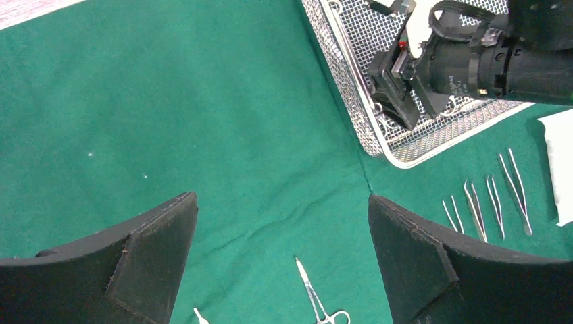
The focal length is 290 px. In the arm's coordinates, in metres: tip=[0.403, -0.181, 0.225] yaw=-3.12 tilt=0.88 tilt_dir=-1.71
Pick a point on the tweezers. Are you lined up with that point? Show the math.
Tweezers: pixel (516, 185)
Where the gripper would land if lowered straight down: (250, 176)
Gap right in the picture: about 0.387 m
Gap up in the picture: about -0.015 m
Picture right, in the arm's axes = (cos(yaw), sin(yaw)) = (cos(-3.12), sin(-3.12)) = (-1.000, -0.022)
Picture up, in the arm's axes = (-sin(yaw), cos(yaw)) = (0.022, -1.000)
Move = gap right * picture right + gap up * picture up = 0.387 * (-1.000, -0.022) + (-0.015) * (0.022, -1.000) = (-0.387, 0.006) m
Target = tip + move = (0.403, -0.181) + (-0.387, 0.006) = (0.016, -0.175) m
Distance to move = sqrt((-0.387)^2 + 0.006^2) = 0.387 m
Lined up (within 0.02 m)? 0.387 >= 0.02, so no
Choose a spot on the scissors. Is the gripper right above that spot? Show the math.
Scissors: pixel (313, 296)
Where the gripper would land if lowered straight down: (250, 176)
Gap right in the picture: about 0.081 m
Gap up in the picture: about -0.157 m
Picture right, in the arm's axes = (cos(yaw), sin(yaw)) = (cos(-3.12), sin(-3.12)) = (-1.000, -0.022)
Picture up, in the arm's axes = (-sin(yaw), cos(yaw)) = (0.022, -1.000)
Move = gap right * picture right + gap up * picture up = 0.081 * (-1.000, -0.022) + (-0.157) * (0.022, -1.000) = (-0.084, 0.155) m
Target = tip + move = (0.403, -0.181) + (-0.084, 0.155) = (0.319, -0.026) m
Distance to move = sqrt((-0.084)^2 + 0.155^2) = 0.176 m
Lined up (within 0.02 m)? 0.176 >= 0.02, so no
